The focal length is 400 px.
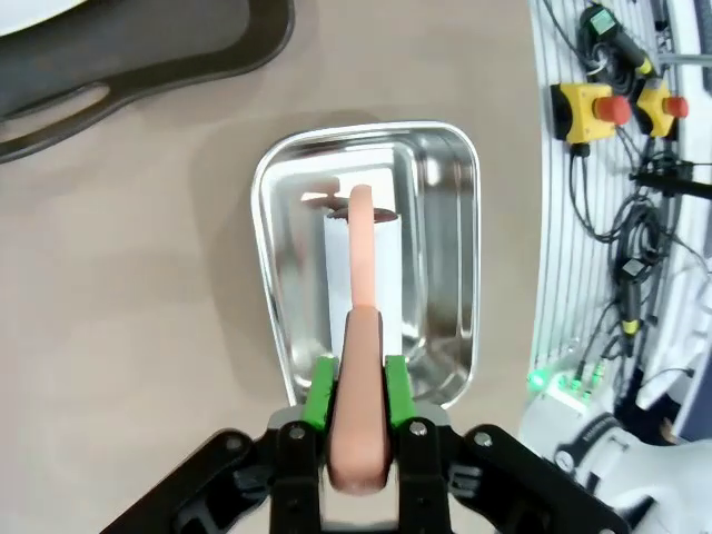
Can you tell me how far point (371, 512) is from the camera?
353 mm

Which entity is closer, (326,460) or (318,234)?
(326,460)

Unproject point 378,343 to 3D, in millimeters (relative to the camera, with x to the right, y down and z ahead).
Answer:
(9, 27, 154)

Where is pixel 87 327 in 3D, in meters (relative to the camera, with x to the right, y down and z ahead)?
(-0.163, 0.033, 0.208)

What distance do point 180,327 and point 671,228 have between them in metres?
0.85

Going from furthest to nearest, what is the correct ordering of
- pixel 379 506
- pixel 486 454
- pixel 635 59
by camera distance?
pixel 635 59, pixel 379 506, pixel 486 454

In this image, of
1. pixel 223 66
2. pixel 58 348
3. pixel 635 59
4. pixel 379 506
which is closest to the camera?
pixel 223 66

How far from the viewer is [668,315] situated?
69.0cm

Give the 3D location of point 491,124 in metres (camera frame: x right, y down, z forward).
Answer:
(0.101, -0.111, 0.275)

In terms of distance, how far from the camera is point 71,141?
0.577 ft

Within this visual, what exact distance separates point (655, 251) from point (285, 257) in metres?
0.74

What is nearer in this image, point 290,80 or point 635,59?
point 290,80

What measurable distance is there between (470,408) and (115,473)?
31.2 centimetres

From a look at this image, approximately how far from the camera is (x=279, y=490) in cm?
8.1

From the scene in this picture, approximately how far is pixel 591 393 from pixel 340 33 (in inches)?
25.10

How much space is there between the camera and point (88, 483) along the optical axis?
23.1cm

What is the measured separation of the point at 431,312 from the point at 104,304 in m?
0.21

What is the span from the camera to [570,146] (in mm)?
505

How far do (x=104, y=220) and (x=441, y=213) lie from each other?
0.20 metres

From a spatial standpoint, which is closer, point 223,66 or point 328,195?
point 223,66

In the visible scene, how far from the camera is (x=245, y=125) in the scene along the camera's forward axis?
21.3 cm

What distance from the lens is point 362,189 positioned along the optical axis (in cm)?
19.3

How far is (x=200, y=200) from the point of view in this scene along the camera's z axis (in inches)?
8.51
